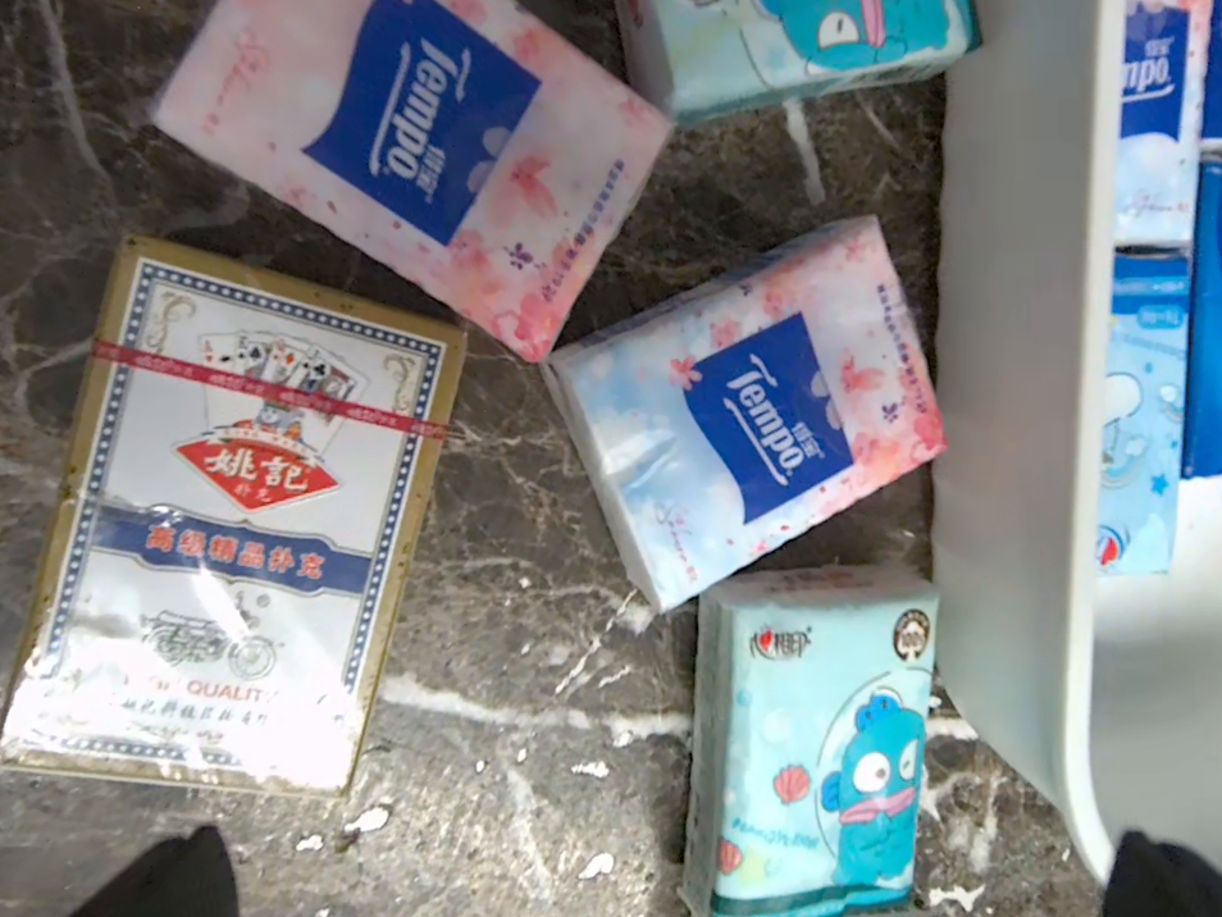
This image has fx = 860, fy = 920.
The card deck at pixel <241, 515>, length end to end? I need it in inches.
3.4 in
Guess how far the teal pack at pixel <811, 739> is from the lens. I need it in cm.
18.5 cm
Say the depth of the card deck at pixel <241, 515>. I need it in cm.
15.4 cm
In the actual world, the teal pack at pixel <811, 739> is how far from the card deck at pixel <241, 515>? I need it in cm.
12.1 cm
